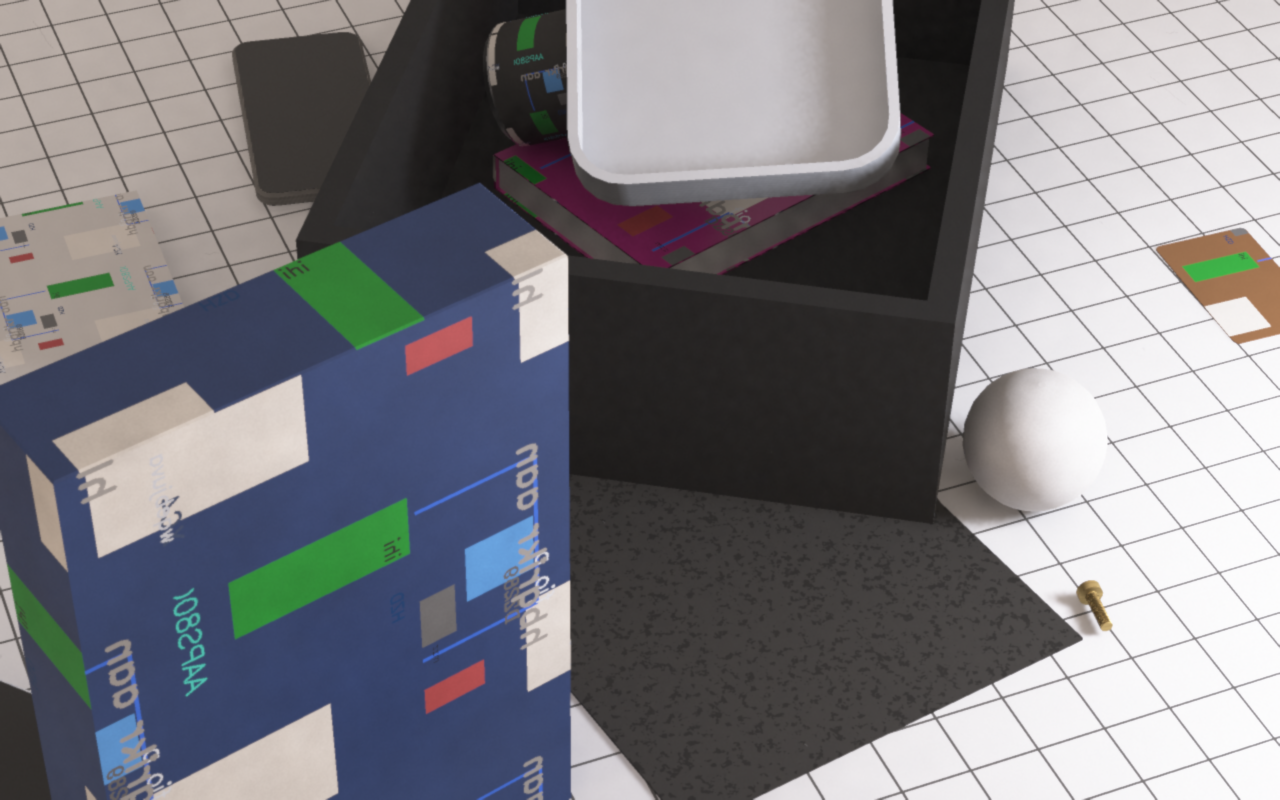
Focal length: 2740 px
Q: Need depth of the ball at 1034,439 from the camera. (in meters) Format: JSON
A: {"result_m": 1.24}
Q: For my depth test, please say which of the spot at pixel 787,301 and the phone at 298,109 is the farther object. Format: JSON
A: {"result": "phone at 298,109"}
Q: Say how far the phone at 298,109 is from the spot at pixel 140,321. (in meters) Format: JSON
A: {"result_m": 0.20}
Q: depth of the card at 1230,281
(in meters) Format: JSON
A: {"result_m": 1.42}
